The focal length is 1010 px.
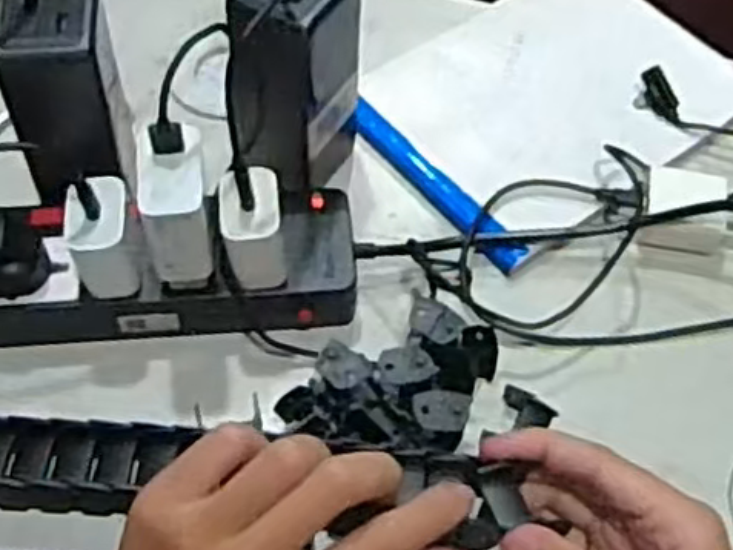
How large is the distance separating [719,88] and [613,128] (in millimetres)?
78

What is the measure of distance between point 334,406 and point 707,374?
0.198m

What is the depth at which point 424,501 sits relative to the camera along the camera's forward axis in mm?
349

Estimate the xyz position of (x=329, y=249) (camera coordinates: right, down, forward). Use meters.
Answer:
(-0.020, -0.013, 0.522)

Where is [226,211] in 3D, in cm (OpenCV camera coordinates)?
(-6.7, -3.0, 48.0)

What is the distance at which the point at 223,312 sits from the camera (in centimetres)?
51.4

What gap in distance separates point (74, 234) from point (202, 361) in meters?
0.097

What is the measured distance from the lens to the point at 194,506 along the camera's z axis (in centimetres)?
33.2

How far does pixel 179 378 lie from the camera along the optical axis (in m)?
0.519

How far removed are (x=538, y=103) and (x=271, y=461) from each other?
1.205ft

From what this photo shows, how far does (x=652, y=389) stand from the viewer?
0.522 meters

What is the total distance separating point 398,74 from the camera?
63.3 centimetres

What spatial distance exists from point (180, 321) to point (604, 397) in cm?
22.0

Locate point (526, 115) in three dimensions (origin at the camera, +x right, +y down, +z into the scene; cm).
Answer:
(9.7, -9.7, 62.0)

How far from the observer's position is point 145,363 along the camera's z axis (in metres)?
0.528

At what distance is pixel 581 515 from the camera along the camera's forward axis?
0.409 meters

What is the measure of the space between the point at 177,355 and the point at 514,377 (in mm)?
176

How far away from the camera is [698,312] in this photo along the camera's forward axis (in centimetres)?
55.1
